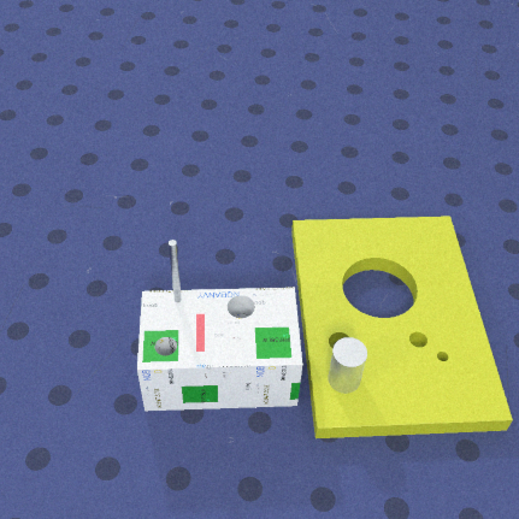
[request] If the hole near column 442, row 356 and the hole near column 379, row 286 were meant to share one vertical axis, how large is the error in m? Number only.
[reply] 0.06
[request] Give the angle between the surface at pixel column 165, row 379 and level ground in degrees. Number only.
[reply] 90
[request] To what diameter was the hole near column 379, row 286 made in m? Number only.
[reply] 0.05
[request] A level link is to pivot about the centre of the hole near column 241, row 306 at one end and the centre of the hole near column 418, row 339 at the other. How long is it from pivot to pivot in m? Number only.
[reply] 0.11
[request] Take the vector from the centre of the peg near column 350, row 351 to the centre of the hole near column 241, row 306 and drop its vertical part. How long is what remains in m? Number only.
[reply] 0.07
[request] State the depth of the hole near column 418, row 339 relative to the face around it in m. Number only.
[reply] 0.01
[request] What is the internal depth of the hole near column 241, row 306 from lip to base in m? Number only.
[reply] 0.02
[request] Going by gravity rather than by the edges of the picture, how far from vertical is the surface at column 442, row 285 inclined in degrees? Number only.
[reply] 90
